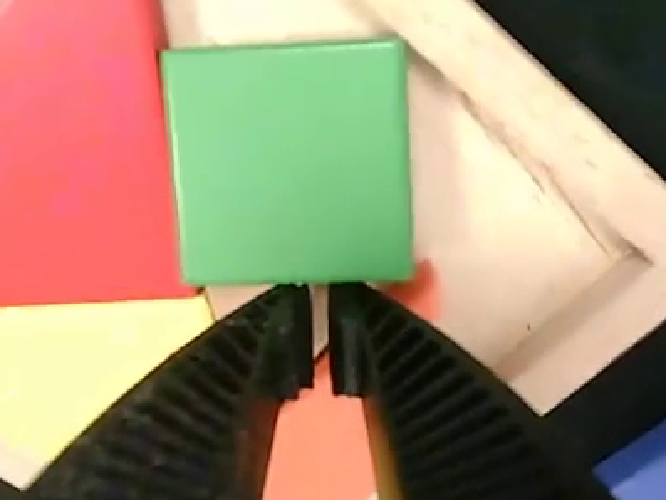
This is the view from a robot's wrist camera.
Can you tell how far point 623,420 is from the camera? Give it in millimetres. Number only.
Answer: 143
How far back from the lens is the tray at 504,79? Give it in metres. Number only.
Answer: 0.110
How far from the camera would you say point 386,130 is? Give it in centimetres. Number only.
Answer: 11.0
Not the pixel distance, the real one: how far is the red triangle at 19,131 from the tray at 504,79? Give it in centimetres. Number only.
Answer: 7.3
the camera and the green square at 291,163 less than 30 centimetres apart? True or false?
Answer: True.
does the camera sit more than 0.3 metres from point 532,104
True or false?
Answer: False.
